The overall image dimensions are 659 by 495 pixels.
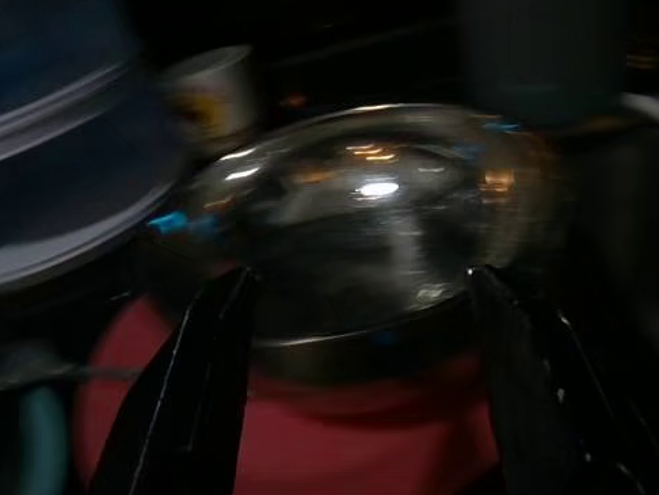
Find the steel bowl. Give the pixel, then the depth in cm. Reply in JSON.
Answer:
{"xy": [362, 223], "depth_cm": 22.6}

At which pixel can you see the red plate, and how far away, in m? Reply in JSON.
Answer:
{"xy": [351, 454], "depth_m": 0.203}

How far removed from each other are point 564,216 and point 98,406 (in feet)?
0.696

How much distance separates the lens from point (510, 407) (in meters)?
0.086

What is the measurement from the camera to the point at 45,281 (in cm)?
39.9

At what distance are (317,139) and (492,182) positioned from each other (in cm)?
9.3

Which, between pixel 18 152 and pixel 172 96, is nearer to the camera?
pixel 18 152

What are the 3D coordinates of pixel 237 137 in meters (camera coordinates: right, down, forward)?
(-0.081, -0.098, 0.479)

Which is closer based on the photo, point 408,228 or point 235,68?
point 408,228

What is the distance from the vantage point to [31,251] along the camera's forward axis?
40.8cm

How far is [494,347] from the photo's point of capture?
9.5 centimetres

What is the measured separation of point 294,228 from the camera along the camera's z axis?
23.2 cm

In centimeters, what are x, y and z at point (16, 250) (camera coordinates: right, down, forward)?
(-23.8, 0.2, 41.4)

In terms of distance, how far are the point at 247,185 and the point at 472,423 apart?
0.142 metres

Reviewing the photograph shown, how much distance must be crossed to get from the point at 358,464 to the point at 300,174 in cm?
13.1

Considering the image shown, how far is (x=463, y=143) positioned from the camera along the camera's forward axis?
9.13 inches

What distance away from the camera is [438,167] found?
232 millimetres

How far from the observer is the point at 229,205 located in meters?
0.245

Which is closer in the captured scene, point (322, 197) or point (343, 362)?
point (343, 362)
